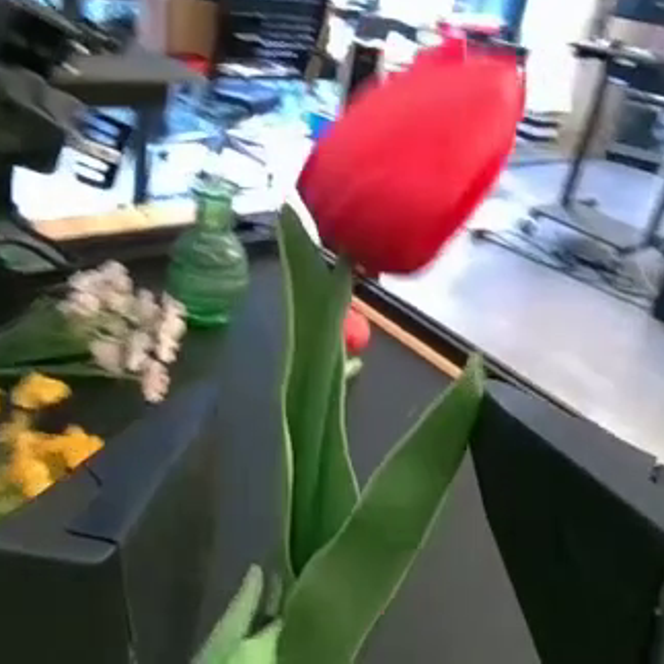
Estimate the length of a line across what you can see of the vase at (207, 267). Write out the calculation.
True span ~ 14.0 cm
Edge pixels: (207, 177), (207, 325)
Span in the image = 325 - 177 = 148 px
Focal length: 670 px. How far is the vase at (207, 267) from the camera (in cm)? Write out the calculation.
Distance from the camera = focal length * true span / span in the image = 670 * 14.0 / 148 = 63.4 cm
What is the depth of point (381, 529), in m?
0.104
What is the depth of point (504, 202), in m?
4.086
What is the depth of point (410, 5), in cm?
449.4
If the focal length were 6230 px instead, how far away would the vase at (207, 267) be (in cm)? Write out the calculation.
Distance from the camera = focal length * true span / span in the image = 6230 * 14.0 / 148 = 589.3 cm
